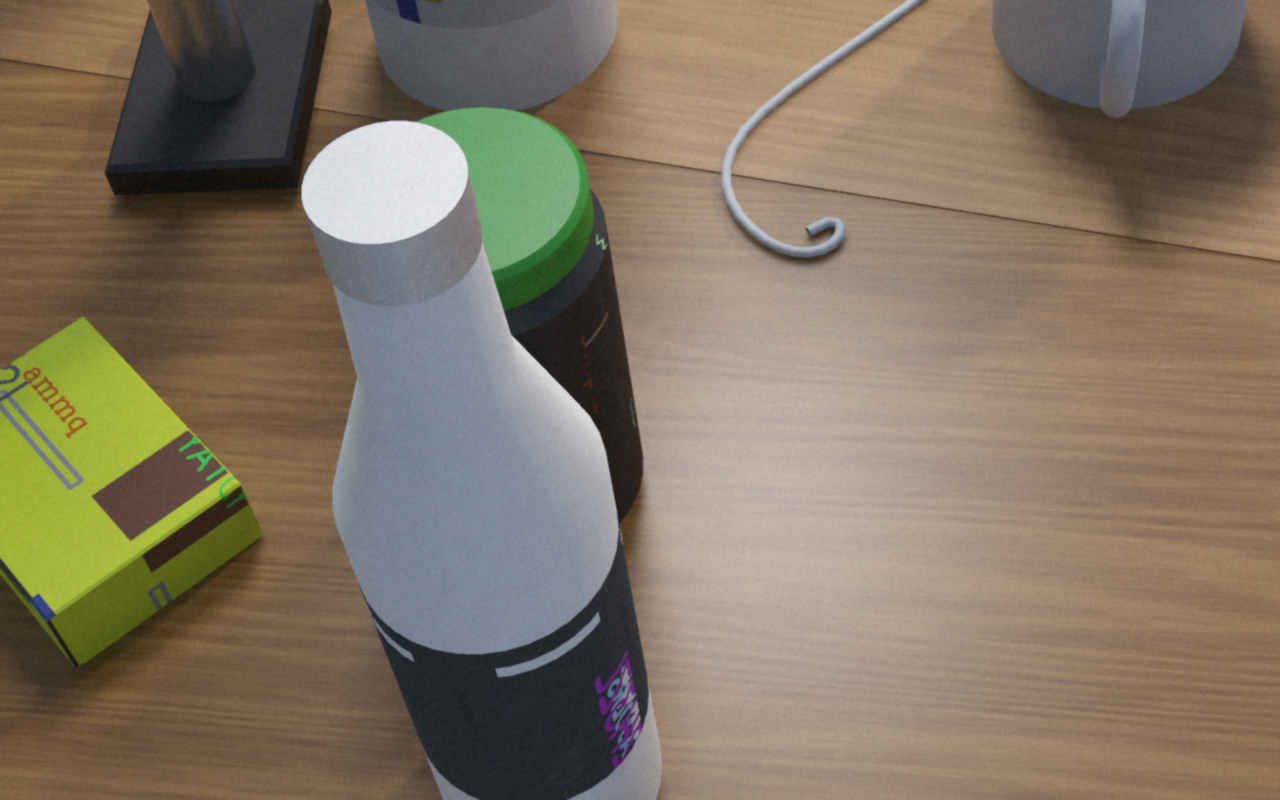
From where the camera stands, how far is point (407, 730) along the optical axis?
0.545 meters

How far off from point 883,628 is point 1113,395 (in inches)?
4.22

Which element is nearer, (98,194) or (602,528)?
(602,528)

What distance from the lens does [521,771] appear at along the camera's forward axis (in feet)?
1.536

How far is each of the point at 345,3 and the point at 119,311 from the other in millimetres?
157

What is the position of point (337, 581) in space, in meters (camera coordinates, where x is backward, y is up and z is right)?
(-0.577, -0.053, -0.089)

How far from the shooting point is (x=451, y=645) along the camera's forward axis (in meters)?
0.422

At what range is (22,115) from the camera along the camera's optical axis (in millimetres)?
713

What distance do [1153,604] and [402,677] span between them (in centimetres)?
21.9

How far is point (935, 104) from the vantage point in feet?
2.204

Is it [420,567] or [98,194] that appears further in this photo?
[98,194]

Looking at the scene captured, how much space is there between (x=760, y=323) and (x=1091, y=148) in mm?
130

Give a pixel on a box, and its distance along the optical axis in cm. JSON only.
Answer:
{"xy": [104, 494], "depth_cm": 57.0}

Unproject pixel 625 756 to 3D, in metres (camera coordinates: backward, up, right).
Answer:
(-0.489, -0.089, -0.004)

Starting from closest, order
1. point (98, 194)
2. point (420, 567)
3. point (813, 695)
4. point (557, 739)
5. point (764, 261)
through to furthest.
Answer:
point (420, 567)
point (557, 739)
point (813, 695)
point (764, 261)
point (98, 194)

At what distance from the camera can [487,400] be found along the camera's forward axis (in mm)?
383

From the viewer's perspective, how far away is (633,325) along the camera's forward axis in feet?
2.054

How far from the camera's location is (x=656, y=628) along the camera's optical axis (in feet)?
1.829
